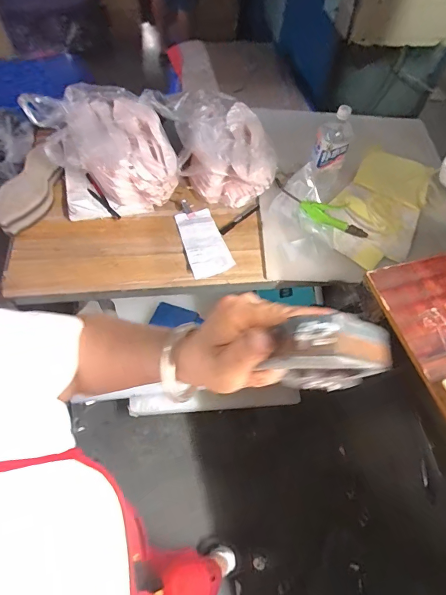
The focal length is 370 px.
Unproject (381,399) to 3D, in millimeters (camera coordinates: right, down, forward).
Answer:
(560, 359, 1313)

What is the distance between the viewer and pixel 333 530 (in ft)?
3.879

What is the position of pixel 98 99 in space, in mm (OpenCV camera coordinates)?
(-302, -479, 899)

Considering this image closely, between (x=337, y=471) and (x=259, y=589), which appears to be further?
(x=337, y=471)

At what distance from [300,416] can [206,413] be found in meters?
0.330

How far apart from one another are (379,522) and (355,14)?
1.749m

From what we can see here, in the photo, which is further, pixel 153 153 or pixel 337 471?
pixel 337 471

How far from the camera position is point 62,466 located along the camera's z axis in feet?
0.970

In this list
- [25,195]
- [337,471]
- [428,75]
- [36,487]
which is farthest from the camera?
[428,75]

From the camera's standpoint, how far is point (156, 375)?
0.340m

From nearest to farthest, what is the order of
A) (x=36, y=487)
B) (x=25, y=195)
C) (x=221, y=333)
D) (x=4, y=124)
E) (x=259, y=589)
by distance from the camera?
(x=221, y=333) → (x=36, y=487) → (x=25, y=195) → (x=259, y=589) → (x=4, y=124)

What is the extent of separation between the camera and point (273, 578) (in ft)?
3.653

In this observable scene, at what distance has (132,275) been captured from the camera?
0.834m

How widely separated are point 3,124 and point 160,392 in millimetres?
1182

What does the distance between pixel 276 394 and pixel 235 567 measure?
0.504 m

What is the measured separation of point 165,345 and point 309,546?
3.795 feet

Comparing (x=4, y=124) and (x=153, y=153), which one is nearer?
(x=153, y=153)

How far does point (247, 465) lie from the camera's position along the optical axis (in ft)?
4.165

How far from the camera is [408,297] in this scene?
0.625 metres

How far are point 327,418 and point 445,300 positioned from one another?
0.797m

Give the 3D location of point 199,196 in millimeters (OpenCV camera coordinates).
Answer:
(-61, -263, 973)

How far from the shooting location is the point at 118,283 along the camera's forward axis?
81.4cm

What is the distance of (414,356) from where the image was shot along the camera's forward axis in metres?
0.568
